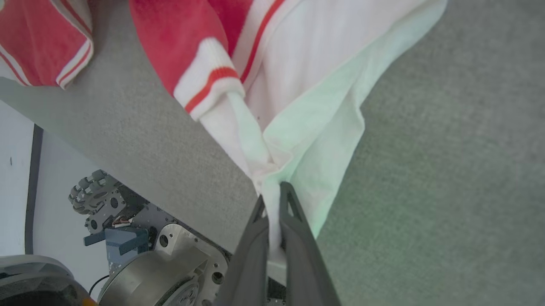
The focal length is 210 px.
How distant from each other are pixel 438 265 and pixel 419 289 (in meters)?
0.016

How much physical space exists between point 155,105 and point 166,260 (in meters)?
0.338

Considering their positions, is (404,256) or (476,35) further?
(404,256)

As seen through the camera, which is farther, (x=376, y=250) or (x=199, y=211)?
(x=199, y=211)

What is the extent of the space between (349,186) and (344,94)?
0.045 metres

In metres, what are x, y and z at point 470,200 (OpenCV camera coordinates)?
(0.086, 0.021, 0.089)

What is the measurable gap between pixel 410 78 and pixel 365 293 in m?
0.112

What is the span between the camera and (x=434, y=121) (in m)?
0.089

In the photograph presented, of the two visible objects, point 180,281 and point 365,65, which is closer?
point 365,65

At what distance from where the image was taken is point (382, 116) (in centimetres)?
9.5

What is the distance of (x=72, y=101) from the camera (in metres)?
0.179

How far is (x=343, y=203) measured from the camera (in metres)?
0.108

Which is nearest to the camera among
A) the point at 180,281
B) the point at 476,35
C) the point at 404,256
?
the point at 476,35

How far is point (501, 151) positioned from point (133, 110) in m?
0.207

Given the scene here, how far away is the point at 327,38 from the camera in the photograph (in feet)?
0.289

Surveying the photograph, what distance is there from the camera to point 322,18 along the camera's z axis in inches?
3.44

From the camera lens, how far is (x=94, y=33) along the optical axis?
0.150 meters

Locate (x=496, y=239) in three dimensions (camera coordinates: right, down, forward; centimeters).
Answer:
(9.9, 3.8, 8.7)

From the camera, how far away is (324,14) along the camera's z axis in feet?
0.286

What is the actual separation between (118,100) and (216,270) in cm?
39.1

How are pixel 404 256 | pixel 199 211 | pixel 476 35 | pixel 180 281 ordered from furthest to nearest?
pixel 180 281
pixel 199 211
pixel 404 256
pixel 476 35

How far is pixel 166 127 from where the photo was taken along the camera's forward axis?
14.1 centimetres

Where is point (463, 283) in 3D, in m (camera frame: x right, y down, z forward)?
(0.090, 0.062, 0.095)
